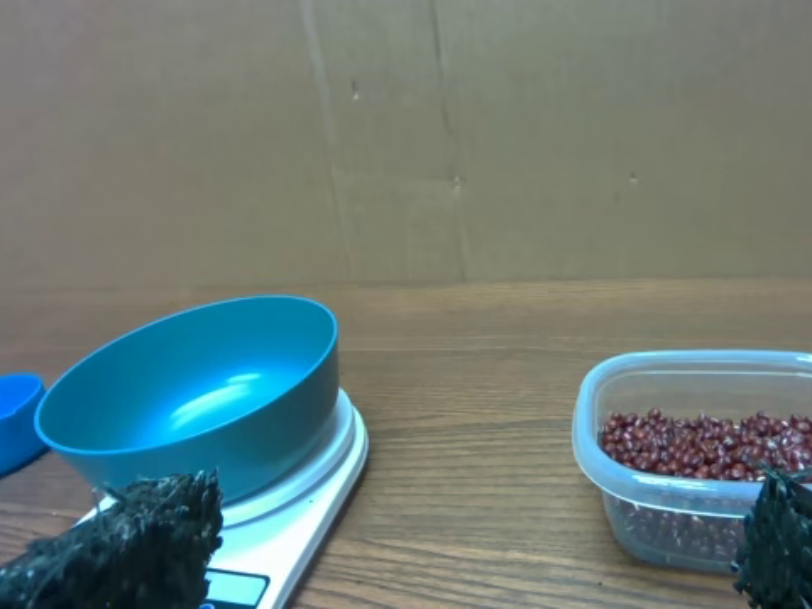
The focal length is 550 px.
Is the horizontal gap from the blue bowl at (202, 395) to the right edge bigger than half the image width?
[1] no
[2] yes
[2]
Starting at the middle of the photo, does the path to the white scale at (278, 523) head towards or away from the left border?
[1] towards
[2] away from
[1]
